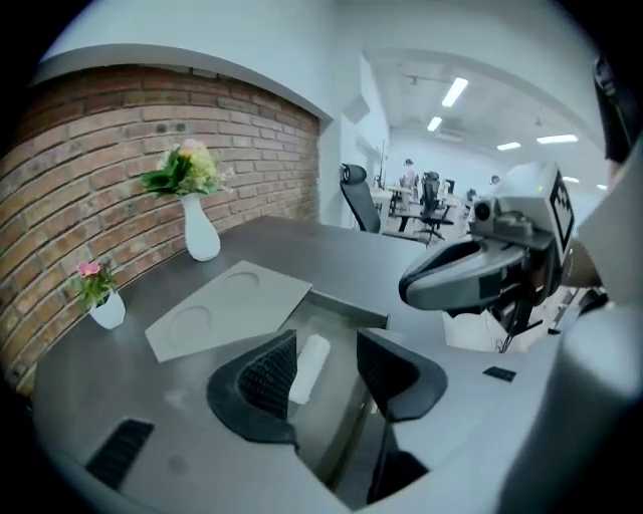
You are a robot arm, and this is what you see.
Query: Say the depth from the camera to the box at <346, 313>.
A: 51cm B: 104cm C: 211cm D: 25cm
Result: D
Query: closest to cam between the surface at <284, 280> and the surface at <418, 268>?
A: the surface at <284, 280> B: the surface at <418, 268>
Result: B
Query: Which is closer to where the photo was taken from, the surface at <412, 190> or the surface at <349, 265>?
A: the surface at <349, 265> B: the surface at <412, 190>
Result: A
